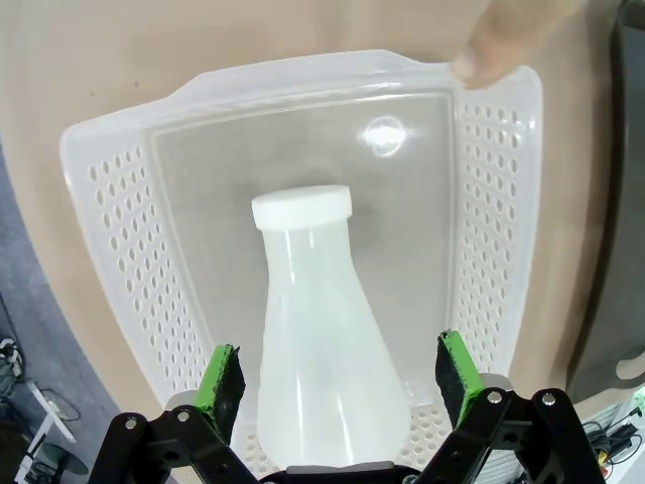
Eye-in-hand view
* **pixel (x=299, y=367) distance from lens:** 19.1 cm.
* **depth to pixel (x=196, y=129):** 19.8 cm.
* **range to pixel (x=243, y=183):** 21.4 cm.
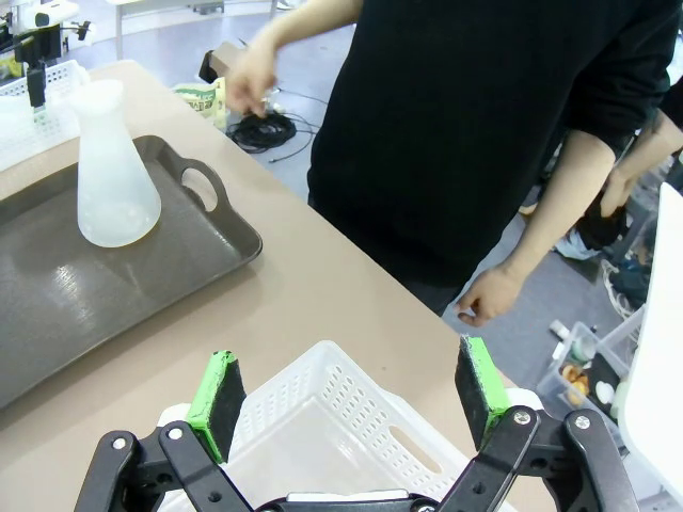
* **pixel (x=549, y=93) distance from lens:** 34.1 cm.
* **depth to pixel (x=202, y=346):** 34.0 cm.
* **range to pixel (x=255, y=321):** 36.9 cm.
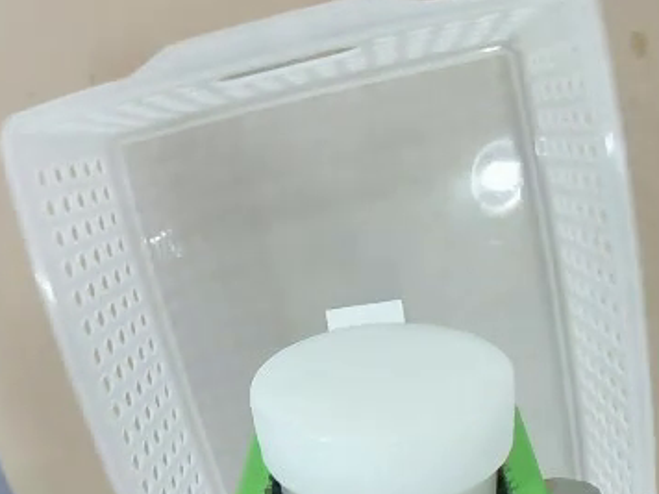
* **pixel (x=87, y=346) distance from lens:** 24.8 cm.
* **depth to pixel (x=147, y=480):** 26.5 cm.
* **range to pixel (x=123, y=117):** 25.3 cm.
